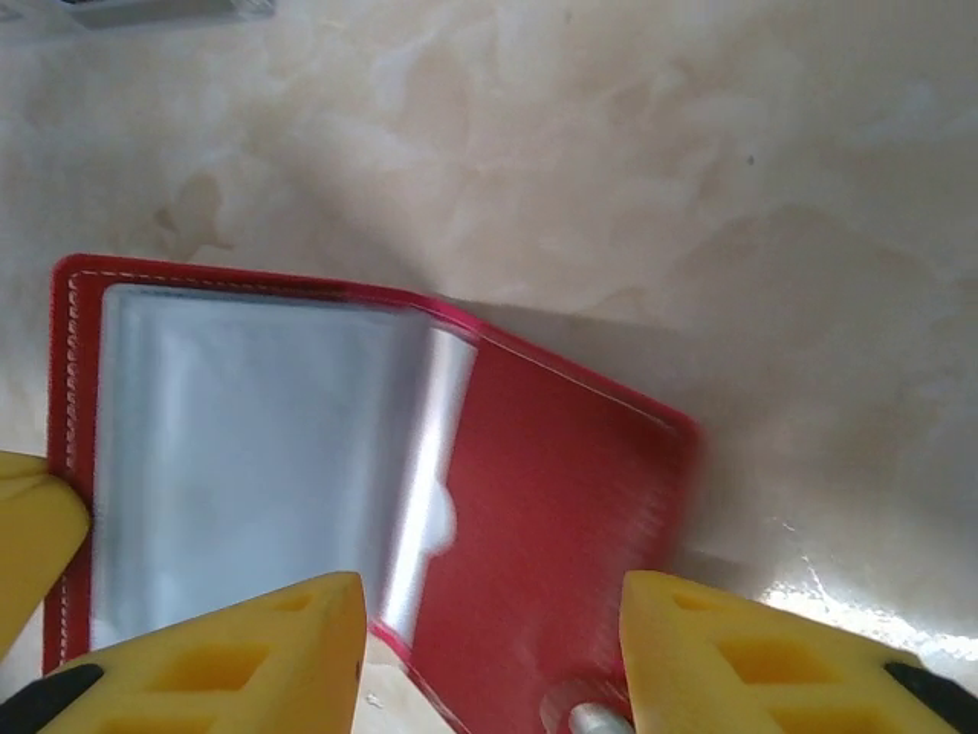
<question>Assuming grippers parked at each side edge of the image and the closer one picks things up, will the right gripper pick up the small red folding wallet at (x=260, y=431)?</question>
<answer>no</answer>
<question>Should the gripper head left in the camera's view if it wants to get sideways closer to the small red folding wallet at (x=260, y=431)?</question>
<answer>yes</answer>
